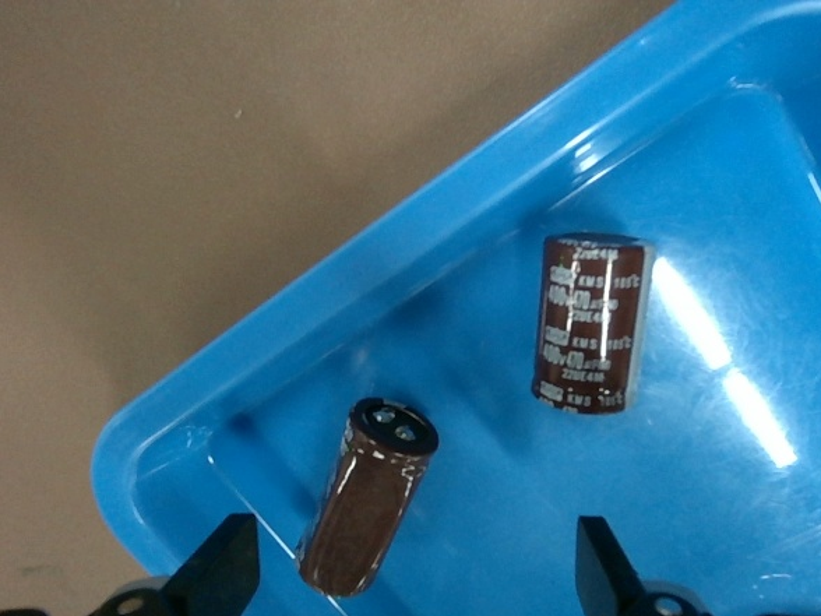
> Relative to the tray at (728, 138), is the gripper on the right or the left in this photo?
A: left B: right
A
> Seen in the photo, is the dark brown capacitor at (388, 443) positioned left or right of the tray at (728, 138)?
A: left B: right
A
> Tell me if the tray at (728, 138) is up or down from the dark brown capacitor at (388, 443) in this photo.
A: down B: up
B
